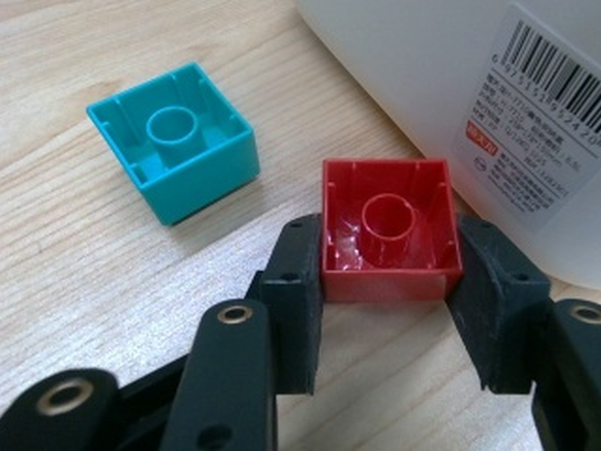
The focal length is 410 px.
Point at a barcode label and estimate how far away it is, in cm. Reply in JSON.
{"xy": [573, 89], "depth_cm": 6.7}
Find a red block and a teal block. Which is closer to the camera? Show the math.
Red block: at (391, 260), depth ≈ 8.9 cm
Teal block: at (177, 136), depth ≈ 11.3 cm
Compare the depths: 8.9 < 11.3
Answer: red block
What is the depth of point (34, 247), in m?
0.110
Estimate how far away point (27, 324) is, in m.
0.101
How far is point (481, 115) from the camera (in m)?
0.089
